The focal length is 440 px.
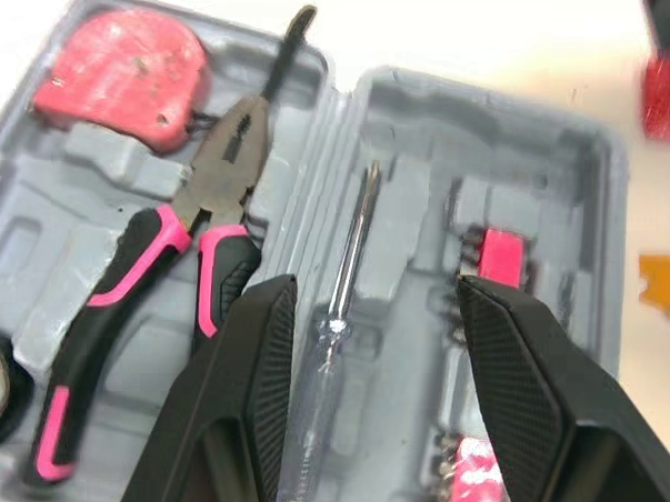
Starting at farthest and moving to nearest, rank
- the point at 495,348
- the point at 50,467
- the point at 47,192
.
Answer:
1. the point at 47,192
2. the point at 50,467
3. the point at 495,348

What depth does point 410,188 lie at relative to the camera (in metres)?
0.178

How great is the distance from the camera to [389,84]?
0.191 m

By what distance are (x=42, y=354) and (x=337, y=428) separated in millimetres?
102

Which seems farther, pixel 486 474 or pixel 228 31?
pixel 228 31

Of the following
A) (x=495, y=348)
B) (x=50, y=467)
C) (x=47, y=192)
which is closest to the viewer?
(x=495, y=348)

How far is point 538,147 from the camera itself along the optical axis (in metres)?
0.195

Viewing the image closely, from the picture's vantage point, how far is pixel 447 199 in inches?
7.22

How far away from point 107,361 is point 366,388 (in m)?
0.090

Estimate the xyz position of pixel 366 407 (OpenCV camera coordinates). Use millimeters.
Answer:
(11, 54, 149)

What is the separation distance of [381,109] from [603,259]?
11.2 cm

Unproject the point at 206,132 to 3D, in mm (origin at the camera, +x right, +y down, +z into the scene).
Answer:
(-54, -49, 182)

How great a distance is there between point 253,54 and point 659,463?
7.62 inches

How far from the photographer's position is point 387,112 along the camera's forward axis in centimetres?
19.3

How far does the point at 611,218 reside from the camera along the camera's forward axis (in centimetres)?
18.2

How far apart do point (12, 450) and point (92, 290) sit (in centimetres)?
5.4

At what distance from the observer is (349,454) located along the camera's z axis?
144mm

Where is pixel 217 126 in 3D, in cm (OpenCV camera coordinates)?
(-4.8, -5.1, 17.8)

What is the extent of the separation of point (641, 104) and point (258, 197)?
20.9cm

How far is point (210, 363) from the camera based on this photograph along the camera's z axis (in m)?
0.066

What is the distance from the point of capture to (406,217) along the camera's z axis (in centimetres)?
17.3

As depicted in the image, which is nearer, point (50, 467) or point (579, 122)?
point (50, 467)

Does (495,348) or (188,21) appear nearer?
(495,348)
